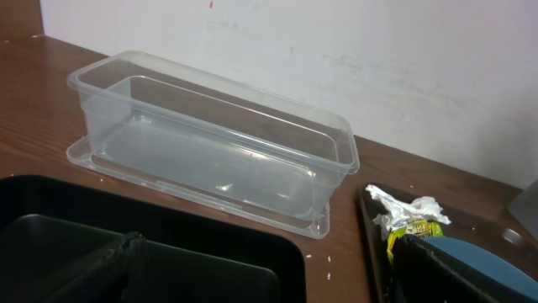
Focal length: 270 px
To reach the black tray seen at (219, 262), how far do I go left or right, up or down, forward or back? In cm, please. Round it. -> 5 left, then 14 down, then 12 forward
